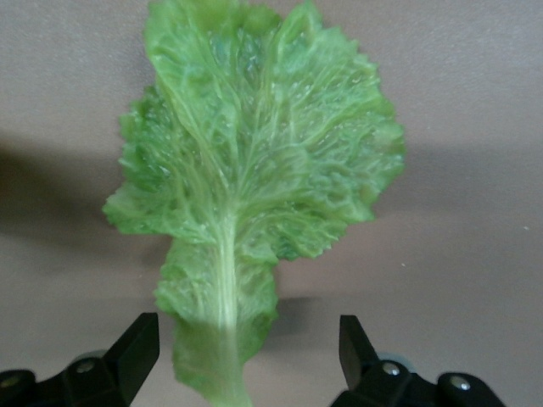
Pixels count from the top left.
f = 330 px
Q1. How far must the arm move sideways so the gripper is aligned with the green lettuce leaf near column 255, row 170?
A1. Roughly 0.4 centimetres to the right.

